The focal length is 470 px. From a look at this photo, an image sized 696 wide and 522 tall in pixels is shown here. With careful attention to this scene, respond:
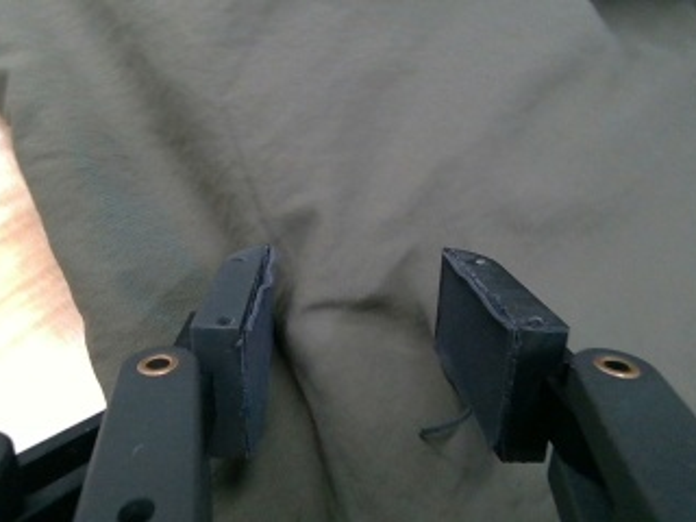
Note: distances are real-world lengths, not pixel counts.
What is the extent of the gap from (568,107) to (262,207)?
127 millimetres

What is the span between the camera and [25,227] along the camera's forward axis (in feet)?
0.340

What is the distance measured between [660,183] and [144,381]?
0.186m

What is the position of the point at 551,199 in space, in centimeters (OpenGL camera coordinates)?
(6.6, 2.0, -16.0)

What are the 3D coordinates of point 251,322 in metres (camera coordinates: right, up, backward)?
(-0.016, -0.010, -0.077)

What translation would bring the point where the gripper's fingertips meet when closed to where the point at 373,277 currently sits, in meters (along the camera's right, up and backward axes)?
(0.005, 0.003, -0.009)

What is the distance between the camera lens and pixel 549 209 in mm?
158

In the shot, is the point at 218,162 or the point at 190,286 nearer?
the point at 190,286

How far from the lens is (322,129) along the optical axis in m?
0.154

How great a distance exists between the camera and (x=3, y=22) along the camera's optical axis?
0.143m

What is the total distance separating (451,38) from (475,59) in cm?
1.3

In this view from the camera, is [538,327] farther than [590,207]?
No

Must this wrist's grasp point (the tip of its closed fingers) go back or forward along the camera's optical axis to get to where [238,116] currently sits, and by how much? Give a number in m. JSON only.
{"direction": "forward", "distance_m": 0.033}

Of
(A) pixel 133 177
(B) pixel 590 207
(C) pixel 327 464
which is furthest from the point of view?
(B) pixel 590 207

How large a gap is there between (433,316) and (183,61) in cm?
11.4

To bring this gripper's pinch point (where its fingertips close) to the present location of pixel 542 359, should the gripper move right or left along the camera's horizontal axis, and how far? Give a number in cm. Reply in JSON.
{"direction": "right", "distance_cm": 2.8}

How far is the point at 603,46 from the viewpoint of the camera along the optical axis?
201 mm

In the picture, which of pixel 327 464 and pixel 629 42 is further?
pixel 629 42

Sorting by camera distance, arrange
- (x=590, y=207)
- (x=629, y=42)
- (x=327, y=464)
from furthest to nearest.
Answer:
(x=629, y=42)
(x=590, y=207)
(x=327, y=464)

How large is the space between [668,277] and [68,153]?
0.185 m

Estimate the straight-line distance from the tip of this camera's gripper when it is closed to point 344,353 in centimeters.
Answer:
1.5

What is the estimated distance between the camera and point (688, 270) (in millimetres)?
163

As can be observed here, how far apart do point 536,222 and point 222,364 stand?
11.9 cm

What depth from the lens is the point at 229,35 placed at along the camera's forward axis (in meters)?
0.162

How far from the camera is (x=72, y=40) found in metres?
0.149

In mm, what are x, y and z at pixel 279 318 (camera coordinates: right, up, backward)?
(-17, -14, -114)

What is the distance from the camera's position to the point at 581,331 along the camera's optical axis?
0.139 metres
